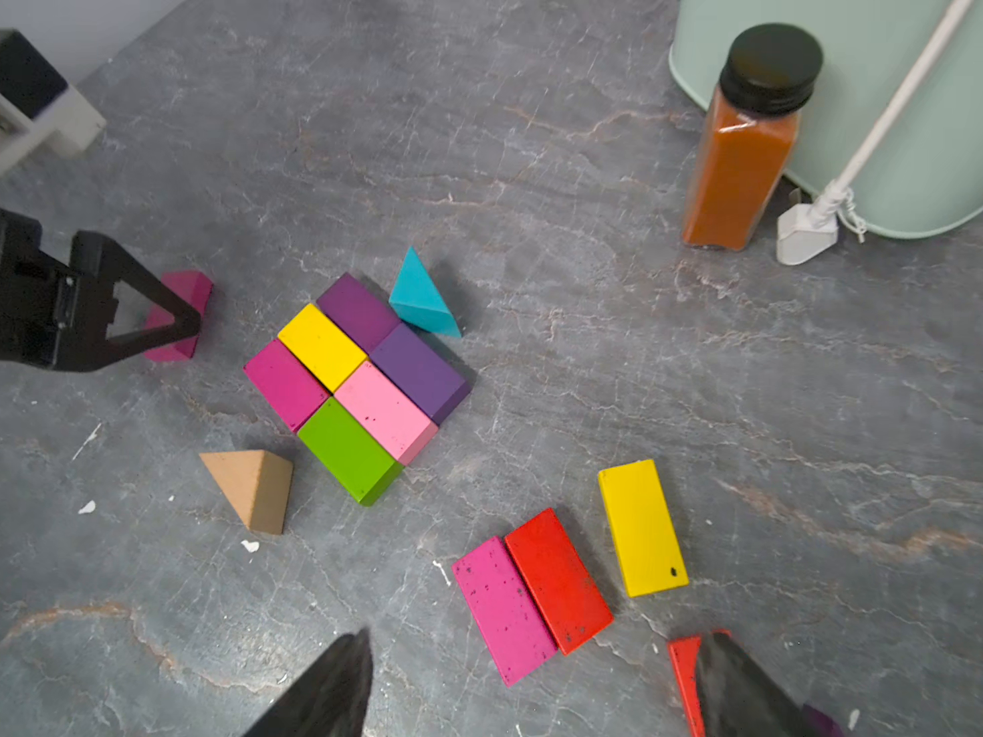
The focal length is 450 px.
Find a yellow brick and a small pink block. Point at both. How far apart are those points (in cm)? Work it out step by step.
Yellow brick: pixel (646, 544), depth ≈ 22.7 cm
Small pink block: pixel (513, 628), depth ≈ 21.9 cm
Difference in the image plane ≈ 7.6 cm
Depth difference = 22.7 − 21.9 = 0.8 cm
Total distance = √(difference in the image plane² + depth difference²) = √(7.6² + 0.8²) = 7.6 cm
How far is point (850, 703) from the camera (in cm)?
20.8
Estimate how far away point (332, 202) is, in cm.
35.0
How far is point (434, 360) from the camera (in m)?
0.275
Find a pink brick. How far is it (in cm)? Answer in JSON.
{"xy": [276, 372], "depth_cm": 28.4}
